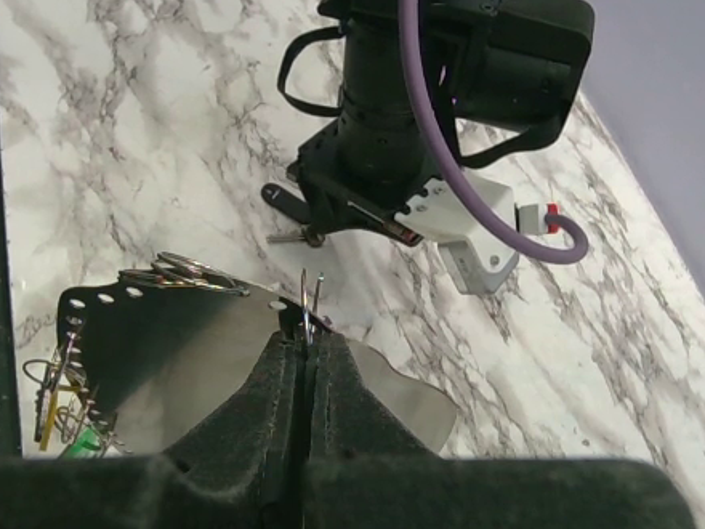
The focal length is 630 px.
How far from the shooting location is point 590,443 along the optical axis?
1.722ft

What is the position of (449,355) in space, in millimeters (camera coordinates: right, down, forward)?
(77, 72, 505)

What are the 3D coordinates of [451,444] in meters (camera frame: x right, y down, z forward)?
(0.072, 0.132, 0.461)

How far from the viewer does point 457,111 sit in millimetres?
333

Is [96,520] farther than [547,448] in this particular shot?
No

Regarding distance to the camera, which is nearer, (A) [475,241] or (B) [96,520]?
(B) [96,520]

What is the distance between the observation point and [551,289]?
606mm

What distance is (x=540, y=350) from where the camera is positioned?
556mm

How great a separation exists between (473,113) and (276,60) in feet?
1.046

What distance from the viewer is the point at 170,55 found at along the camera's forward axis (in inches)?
21.07

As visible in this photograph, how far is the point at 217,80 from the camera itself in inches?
21.48

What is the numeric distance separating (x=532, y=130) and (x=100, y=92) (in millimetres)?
333

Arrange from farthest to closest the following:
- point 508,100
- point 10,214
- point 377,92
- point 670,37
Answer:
point 670,37
point 10,214
point 377,92
point 508,100

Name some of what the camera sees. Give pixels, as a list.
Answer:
- keyring (313, 295)
- pale grey sheet (201, 356)

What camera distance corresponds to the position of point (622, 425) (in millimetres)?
555

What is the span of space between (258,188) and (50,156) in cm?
15.4

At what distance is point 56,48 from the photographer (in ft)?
1.585

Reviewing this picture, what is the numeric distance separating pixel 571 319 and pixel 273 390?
0.543 m
